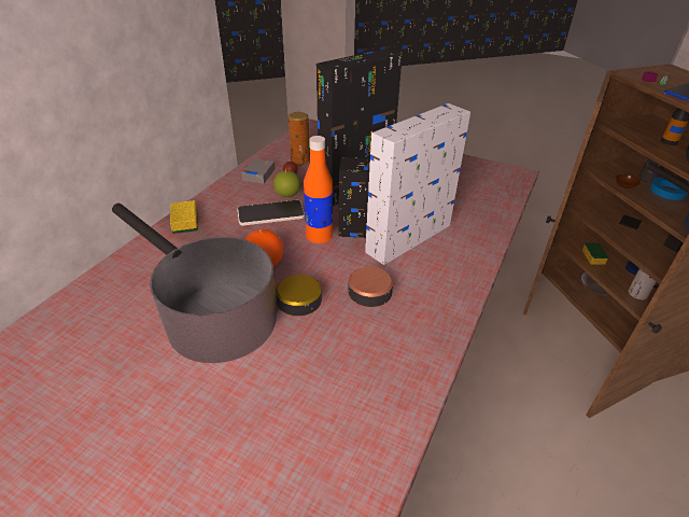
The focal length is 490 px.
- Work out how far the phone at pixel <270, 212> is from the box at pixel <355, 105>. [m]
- 0.312 metres
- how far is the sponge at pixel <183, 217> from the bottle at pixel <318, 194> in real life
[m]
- 0.323 metres
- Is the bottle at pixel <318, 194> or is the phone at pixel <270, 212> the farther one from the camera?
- The phone
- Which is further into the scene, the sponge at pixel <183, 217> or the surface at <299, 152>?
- The surface at <299, 152>
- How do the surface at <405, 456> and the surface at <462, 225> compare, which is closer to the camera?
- The surface at <405, 456>
